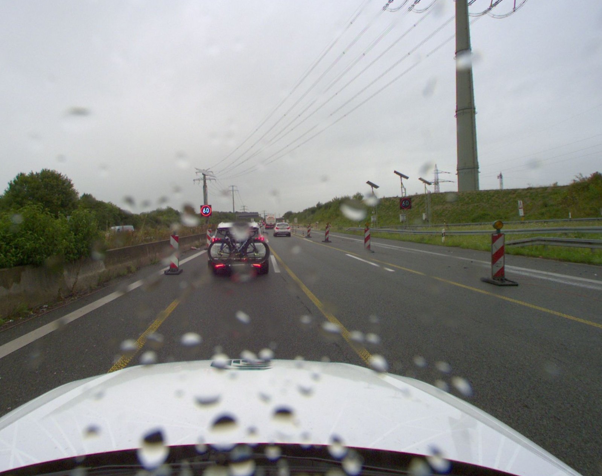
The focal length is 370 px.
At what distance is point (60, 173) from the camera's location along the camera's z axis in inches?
2323

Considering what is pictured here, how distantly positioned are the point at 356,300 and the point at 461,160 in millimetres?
81314

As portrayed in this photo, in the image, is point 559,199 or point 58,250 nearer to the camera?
point 58,250

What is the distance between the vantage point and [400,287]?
9.01 m

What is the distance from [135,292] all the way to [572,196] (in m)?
61.7

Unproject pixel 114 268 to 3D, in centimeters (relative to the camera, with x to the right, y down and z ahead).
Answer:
(-540, 88, 977)

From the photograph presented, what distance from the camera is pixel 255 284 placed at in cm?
905

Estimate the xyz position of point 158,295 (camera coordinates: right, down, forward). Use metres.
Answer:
(-3.04, 1.20, 7.36)

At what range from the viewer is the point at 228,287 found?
8.52m

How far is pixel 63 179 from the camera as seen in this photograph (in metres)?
59.2

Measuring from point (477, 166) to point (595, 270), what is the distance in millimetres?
73455

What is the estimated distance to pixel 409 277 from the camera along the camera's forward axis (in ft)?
34.6

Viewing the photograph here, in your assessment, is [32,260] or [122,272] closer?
[32,260]

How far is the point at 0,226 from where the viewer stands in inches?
245

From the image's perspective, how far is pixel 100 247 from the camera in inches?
338

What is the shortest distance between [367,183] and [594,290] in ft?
133

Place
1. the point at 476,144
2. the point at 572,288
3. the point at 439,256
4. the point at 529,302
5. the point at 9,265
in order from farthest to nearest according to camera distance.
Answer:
1. the point at 476,144
2. the point at 439,256
3. the point at 572,288
4. the point at 529,302
5. the point at 9,265

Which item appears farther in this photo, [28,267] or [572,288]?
[572,288]

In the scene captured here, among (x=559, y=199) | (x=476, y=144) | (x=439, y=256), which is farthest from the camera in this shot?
(x=476, y=144)

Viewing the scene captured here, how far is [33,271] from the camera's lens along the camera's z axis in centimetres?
614

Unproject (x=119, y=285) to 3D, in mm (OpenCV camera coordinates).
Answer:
(-4536, 1186, 8443)

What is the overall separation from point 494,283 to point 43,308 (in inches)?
387

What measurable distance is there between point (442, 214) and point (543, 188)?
13.2 metres
